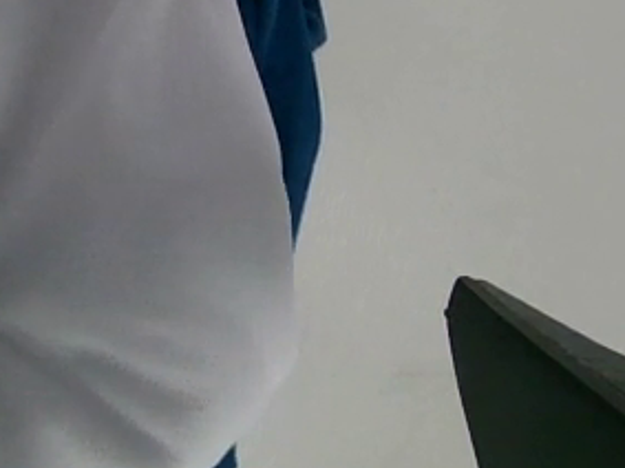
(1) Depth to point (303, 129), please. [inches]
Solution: Roughly 8.0 inches.
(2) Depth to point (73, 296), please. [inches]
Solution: Roughly 6.6 inches.
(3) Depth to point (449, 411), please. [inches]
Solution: Roughly 14.7 inches.
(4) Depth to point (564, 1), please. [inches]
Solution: Roughly 13.2 inches.
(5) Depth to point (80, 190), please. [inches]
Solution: Roughly 6.5 inches.
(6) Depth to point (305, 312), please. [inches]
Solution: Roughly 11.9 inches.
